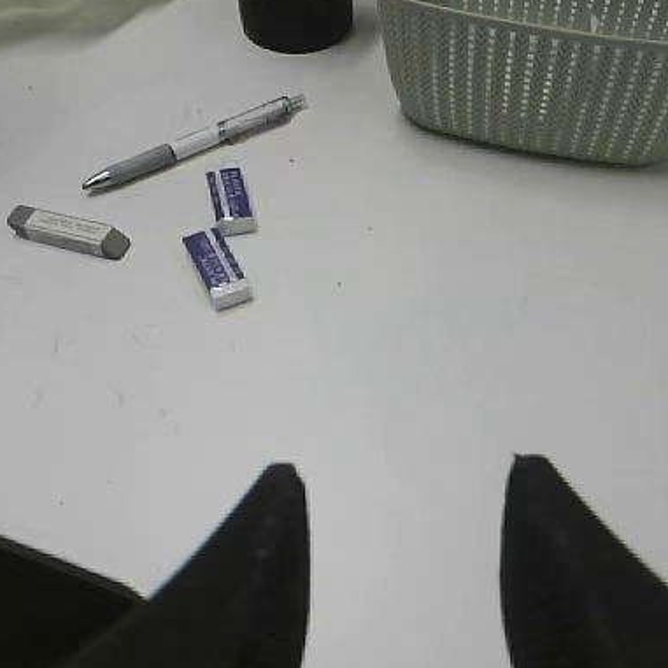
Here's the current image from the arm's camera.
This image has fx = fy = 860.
Question: What left-right and up-down translation of the end effector aligns it with the basket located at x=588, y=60, leaving depth alone? (in cm)
Answer: 10.0 right and 2.3 up

Question: Can you tell how far the basket is from the camera? (in cm) Number only.
Answer: 45.4

